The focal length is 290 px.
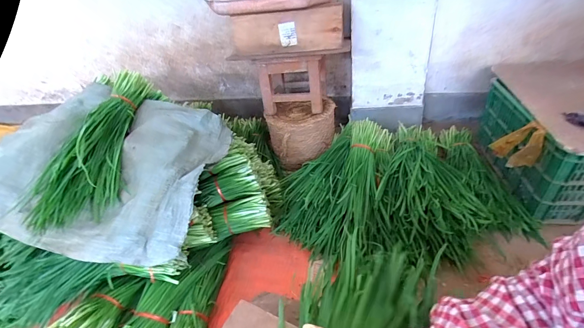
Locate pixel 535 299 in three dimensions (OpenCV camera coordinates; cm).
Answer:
(25.7, 14.3, 30.4)

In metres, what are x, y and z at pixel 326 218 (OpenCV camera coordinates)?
(0.104, 0.161, 0.857)

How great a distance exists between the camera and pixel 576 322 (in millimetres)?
243

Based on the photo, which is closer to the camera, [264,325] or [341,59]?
[264,325]

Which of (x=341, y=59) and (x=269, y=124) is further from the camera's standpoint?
(x=341, y=59)

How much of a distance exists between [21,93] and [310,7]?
6.096 feet

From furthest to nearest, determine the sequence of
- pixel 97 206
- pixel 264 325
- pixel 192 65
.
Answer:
pixel 192 65, pixel 97 206, pixel 264 325

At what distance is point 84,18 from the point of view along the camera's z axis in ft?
4.45

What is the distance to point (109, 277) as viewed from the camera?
702mm

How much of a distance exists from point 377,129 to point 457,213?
35.5 centimetres

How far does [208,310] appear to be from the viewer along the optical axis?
712 mm

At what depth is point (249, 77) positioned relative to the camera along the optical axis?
1361 mm

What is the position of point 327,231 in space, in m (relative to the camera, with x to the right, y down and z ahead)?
(0.102, 0.194, 0.823)

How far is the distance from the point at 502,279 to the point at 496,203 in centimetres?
61.2

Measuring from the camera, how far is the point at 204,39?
131.1 centimetres

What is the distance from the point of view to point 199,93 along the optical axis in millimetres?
1502

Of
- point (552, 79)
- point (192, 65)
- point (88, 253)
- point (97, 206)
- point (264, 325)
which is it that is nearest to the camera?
point (264, 325)

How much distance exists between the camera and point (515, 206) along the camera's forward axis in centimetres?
84.1

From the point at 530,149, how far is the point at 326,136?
2.041 ft

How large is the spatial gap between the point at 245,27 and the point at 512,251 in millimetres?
1018

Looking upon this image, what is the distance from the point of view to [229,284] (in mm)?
803

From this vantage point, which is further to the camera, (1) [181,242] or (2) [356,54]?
(2) [356,54]

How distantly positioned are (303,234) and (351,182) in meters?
0.21
